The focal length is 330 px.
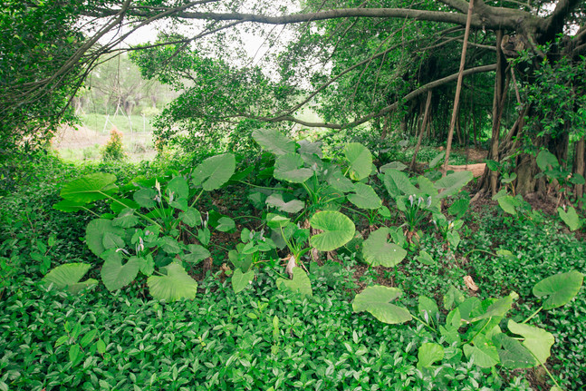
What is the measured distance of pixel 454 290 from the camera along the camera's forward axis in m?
2.07

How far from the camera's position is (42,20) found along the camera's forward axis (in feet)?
8.34

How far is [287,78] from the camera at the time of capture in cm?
442

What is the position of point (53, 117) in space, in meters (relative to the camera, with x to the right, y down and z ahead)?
(-1.92, -0.66, 2.74)

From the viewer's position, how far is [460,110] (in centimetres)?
761

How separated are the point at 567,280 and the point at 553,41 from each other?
3.20m

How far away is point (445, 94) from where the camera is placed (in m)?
7.43

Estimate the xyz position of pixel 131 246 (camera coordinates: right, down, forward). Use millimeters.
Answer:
(-1048, 312, 2289)

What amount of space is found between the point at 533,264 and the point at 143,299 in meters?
3.03

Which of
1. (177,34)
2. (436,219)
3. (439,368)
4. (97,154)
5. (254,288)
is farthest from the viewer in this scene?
(97,154)

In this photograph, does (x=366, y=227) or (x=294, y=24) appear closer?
(x=366, y=227)

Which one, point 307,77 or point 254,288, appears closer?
point 254,288

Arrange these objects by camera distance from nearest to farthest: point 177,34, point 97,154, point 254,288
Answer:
point 254,288, point 177,34, point 97,154

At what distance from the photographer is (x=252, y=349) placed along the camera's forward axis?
1719 mm

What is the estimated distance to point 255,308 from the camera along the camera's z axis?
197 cm

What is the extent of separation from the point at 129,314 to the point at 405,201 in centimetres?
219

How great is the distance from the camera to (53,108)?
278 cm

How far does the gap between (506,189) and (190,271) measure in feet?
12.8

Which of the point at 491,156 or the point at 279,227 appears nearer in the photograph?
the point at 279,227

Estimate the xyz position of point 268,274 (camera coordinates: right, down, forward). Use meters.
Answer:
(-0.16, 0.54, 2.41)

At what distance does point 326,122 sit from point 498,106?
7.81 ft

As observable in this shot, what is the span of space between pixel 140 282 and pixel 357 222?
74.1 inches

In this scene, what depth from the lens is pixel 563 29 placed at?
389 centimetres
